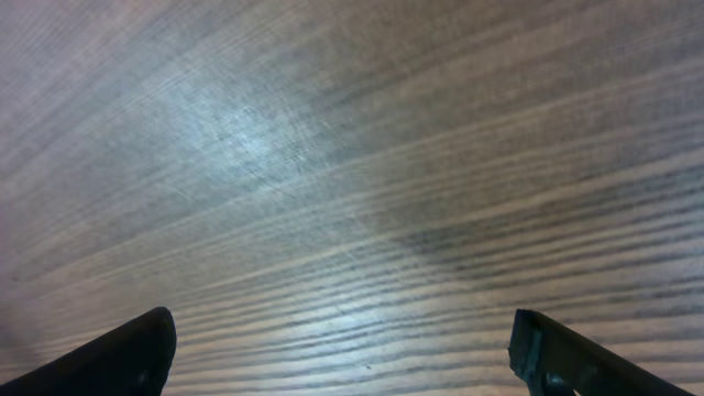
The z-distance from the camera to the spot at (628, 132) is 0.100 meters.
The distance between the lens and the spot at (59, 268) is 0.229 meters.
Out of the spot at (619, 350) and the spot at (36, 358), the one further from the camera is the spot at (36, 358).
